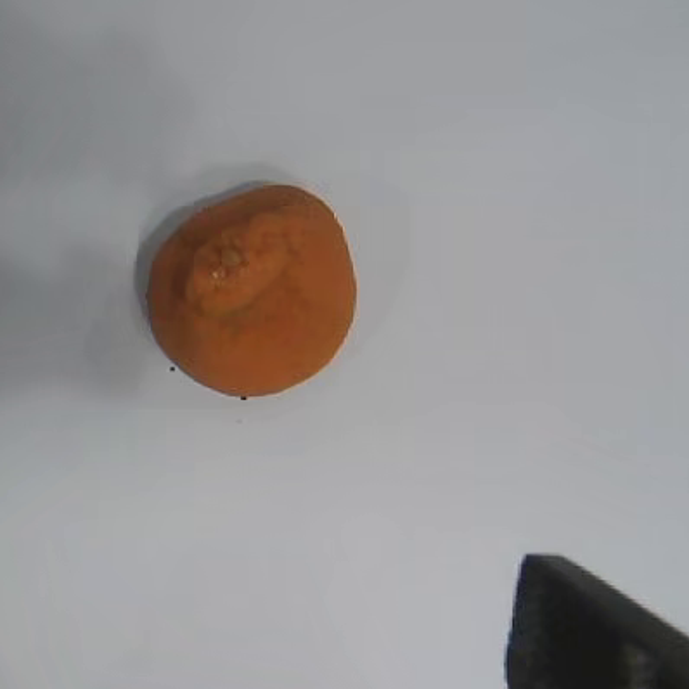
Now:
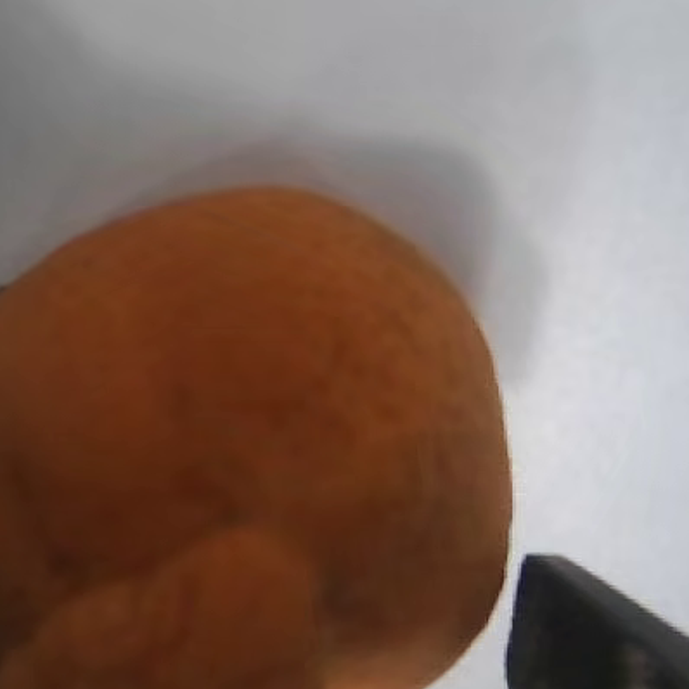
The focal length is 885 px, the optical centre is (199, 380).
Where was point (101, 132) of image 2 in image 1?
[231, 195]
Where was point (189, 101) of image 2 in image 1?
[267, 184]
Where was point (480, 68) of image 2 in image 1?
[381, 175]
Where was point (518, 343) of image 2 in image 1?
[405, 288]
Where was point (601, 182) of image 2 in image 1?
[433, 220]
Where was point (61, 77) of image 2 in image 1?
[217, 174]
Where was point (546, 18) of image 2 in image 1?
[405, 157]
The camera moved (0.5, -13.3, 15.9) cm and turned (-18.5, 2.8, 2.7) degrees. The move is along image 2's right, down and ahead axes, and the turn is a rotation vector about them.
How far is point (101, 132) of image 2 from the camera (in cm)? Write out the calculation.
Match in image 1: (231, 195)
Lens distortion: small
With the camera's turn undone = (231, 195) rotated by (18.5, -2.8, -2.7) degrees = (171, -138)
Shift in y = -138 - 132 = -270 px
Pixels from centre = -138 - 380 = -518 px
Depth = (focal length * move down - pixels from centre * move ahead) / shift = (885 * (-13.3) - (-518) * 15.9) / (-270) = (-11770.5 - (-8236.2)) / (-270) = -3534.3 / (-270) = 13.1 cm
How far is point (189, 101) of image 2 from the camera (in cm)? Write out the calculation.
Match in image 1: (267, 184)
Lens distortion: small
With the camera's turn undone = (267, 184) rotated by (18.5, -2.8, -2.7) degrees = (212, -153)
Shift in y = -153 - 101 = -254 px
Pixels from centre = -153 - 380 = -533 px
Depth = (focal length * move down - pixels from centre * move ahead) / shift = (885 * (-13.3) - (-533) * 15.9) / (-254) = (-11770.5 - (-8474.7)) / (-254) = -3295.8 / (-254) = 13.0 cm
